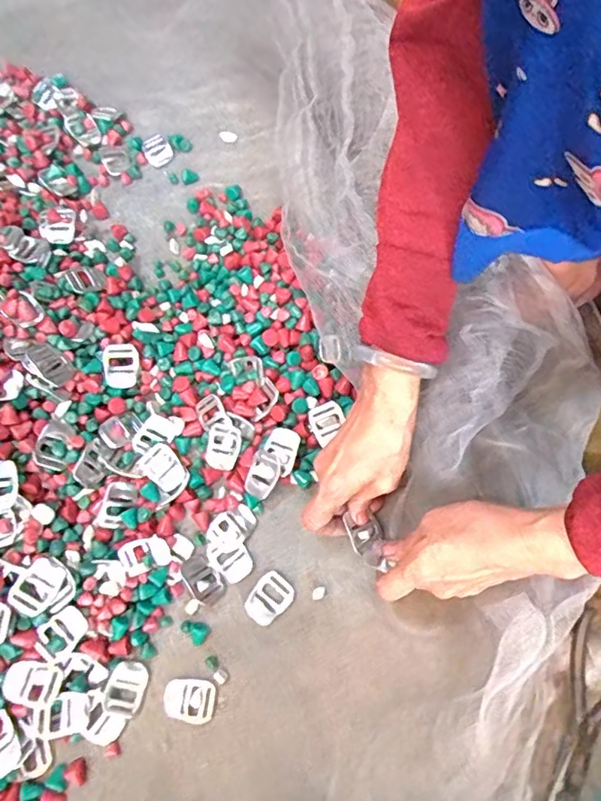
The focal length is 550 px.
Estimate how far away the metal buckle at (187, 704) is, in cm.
42.7
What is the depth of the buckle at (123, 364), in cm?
48.7
